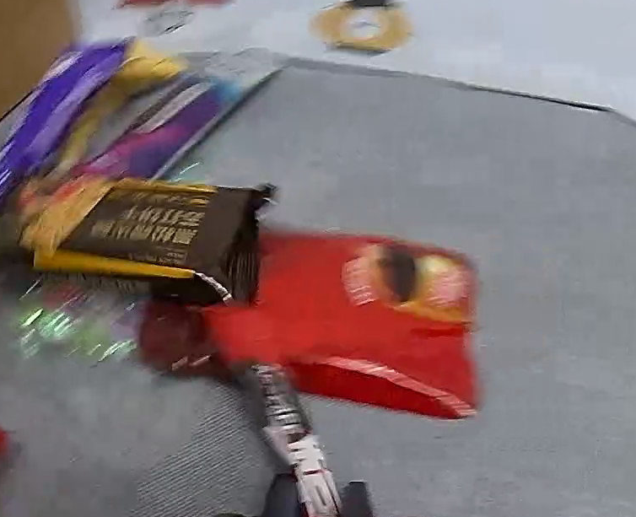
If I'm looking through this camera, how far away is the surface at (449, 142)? 31.2 cm
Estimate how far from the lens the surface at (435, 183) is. 28.5 cm
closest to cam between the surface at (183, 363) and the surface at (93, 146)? The surface at (183, 363)
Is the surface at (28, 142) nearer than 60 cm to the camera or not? Yes
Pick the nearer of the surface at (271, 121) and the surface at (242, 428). The surface at (242, 428)
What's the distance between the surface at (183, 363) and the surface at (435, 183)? 14.8 cm
